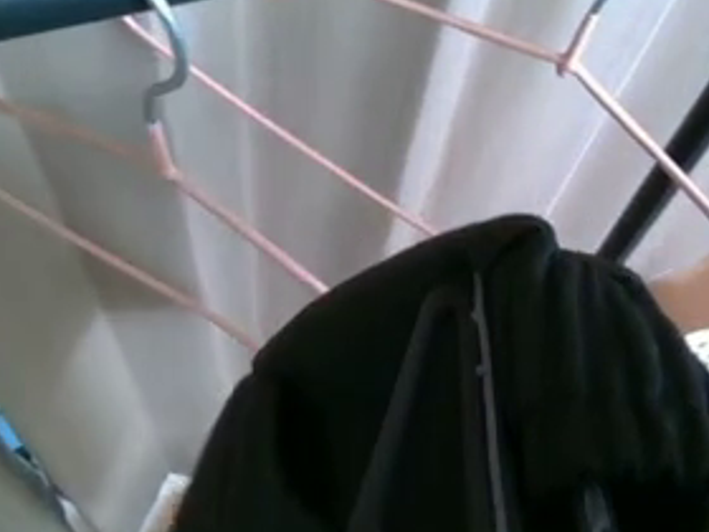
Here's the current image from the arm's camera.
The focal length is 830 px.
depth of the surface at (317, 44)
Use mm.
632 millimeters.
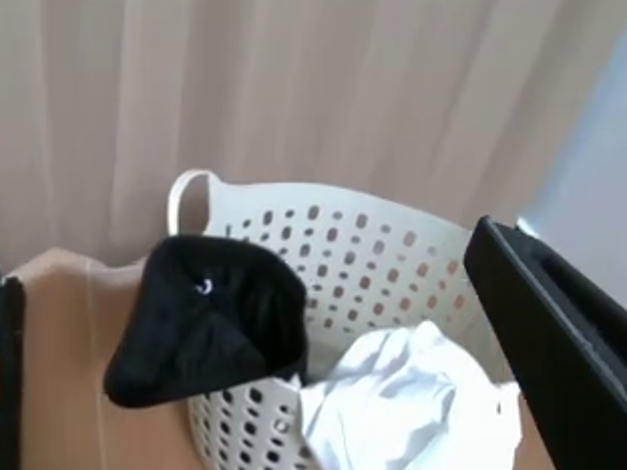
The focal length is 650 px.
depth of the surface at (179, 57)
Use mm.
963 millimeters.
